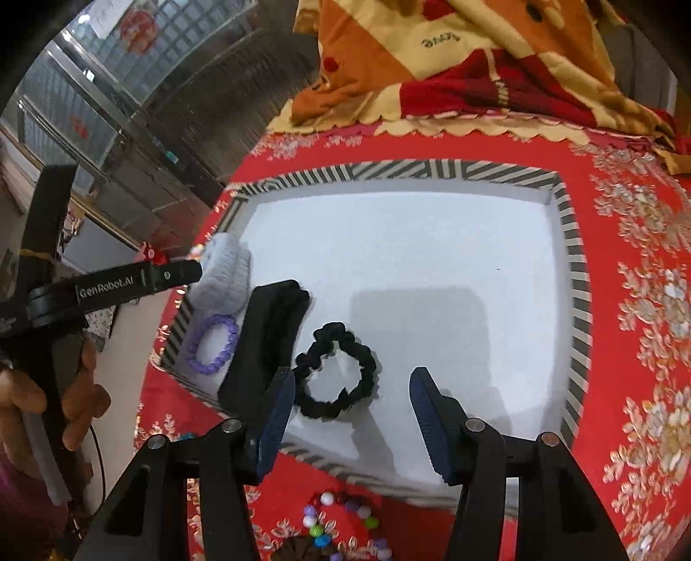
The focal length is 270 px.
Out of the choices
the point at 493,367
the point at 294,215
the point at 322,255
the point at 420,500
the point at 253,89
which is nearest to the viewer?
the point at 420,500

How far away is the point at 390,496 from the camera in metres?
0.107

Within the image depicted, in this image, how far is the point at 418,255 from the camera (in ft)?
0.637

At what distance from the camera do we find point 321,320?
0.205 metres

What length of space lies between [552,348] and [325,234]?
206 mm

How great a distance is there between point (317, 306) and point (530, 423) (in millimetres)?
176

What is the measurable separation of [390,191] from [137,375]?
2.379m

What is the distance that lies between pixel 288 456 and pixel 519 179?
27.7 centimetres

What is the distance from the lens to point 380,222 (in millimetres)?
219

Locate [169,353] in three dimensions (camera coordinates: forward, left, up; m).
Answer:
(0.226, 0.183, -0.049)

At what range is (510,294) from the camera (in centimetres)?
15.6

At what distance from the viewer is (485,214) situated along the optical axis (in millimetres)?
185

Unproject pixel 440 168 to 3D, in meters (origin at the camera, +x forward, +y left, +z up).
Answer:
(0.185, -0.074, 0.111)

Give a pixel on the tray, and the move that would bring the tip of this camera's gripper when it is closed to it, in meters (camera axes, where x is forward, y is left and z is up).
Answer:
(566, 259), offset (0.004, -0.146, 0.068)

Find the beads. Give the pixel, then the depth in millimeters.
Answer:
(341, 518), 140 millimeters

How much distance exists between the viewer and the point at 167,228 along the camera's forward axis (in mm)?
1456

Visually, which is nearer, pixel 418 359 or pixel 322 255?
pixel 418 359

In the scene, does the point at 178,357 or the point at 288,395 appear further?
the point at 178,357

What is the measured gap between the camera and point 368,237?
21.8cm
